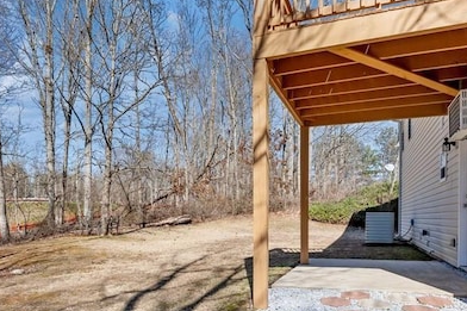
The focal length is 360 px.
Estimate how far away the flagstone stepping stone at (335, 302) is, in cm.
336.5
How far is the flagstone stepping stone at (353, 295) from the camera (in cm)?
352.9
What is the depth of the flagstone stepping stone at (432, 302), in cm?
329.5
